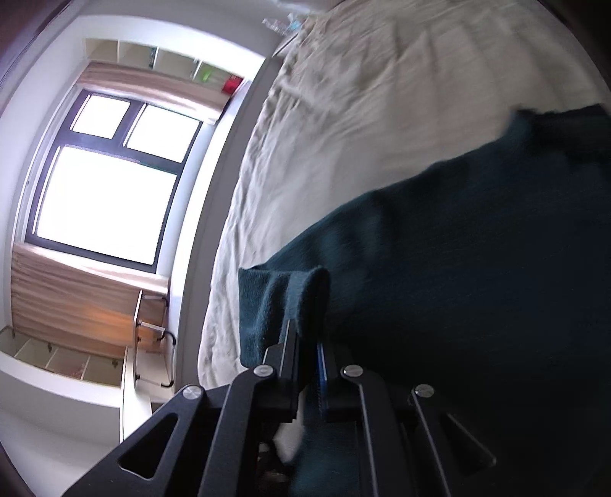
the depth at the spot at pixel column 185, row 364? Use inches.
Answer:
49 in
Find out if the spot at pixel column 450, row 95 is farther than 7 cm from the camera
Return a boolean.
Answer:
true
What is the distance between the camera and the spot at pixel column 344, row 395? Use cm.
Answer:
7 cm
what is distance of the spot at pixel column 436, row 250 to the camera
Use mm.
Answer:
150 mm
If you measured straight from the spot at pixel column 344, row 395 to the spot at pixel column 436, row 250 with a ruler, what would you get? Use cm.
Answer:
12 cm
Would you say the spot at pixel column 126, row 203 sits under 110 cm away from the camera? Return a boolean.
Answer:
false
